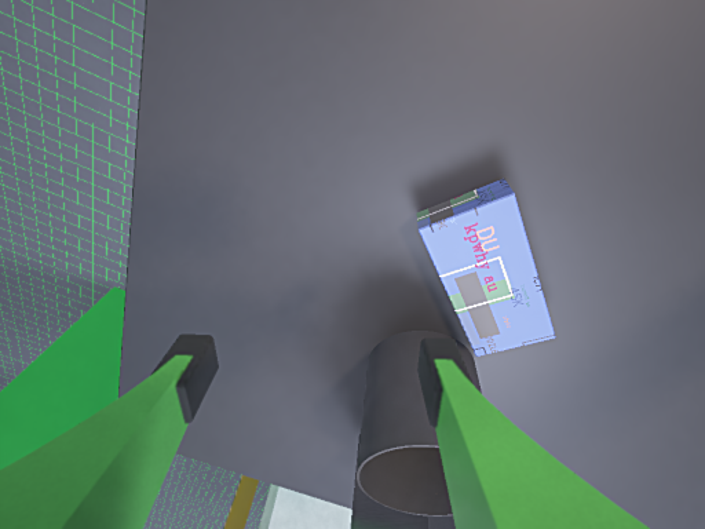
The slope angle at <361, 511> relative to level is 90 degrees.
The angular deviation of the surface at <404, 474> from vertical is 0 degrees.
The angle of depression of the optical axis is 55 degrees.
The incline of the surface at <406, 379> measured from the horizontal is 90 degrees.
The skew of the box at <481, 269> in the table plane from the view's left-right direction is 63 degrees.
